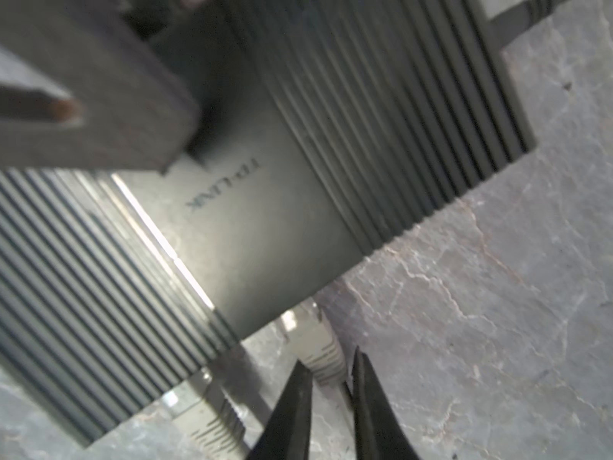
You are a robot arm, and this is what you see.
- How far off is point [121, 322] from whoever took this picture (m)? Round it.
- Seen from the camera, point [121, 322] lies at a depth of 0.07 meters.
- Kindly provide the distance between point [63, 208] and point [367, 143]. (in m) Round it.
- The estimated distance from point [367, 143] to point [63, 208] is 0.07 meters.
- Work out how far point [352, 372] is from point [121, 322]. (in m) Round it.
- The distance separating point [352, 372] and point [121, 322] is roughly 0.07 meters.
- What's the camera depth reading for point [352, 372] (m)? Round it.
- The distance between the lens and point [352, 372] is 0.09 meters.
- Estimate how far from the lens point [63, 208] is. (in m) Round it.
- The photo places point [63, 208] at a depth of 0.06 meters.
- Estimate the real-world distance between point [258, 178] and point [603, 31]. (in m) Round it.
- Taking depth into account, point [258, 178] and point [603, 31] are 0.12 meters apart.
